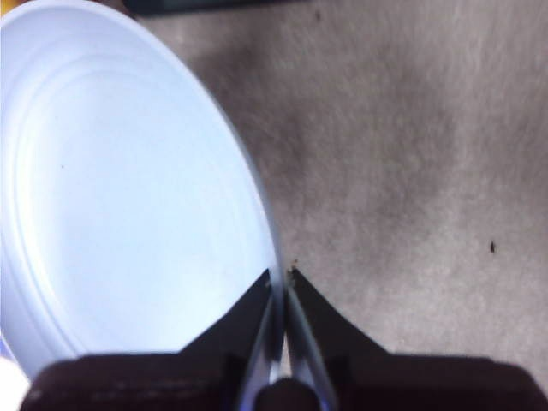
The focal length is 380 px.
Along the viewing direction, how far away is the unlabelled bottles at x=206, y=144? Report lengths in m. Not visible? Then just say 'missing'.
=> missing
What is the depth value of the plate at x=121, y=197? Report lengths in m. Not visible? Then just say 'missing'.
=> It's 0.179 metres away.
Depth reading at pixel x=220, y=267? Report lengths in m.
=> Around 0.160 metres.
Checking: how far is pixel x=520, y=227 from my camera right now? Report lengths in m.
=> Looks like 0.196 metres.
